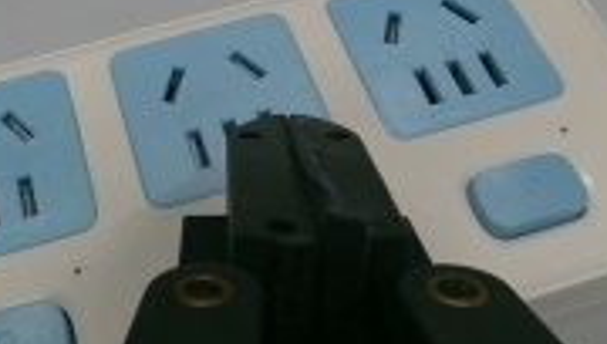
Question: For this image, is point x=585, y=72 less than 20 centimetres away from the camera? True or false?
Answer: true

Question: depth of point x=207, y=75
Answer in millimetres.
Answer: 130 millimetres

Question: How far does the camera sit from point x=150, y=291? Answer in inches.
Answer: 2.8 inches

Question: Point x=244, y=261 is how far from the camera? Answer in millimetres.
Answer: 78 millimetres

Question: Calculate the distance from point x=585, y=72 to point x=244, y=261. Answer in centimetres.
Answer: 8.4 centimetres

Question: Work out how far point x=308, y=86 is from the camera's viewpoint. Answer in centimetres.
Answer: 13.0 centimetres

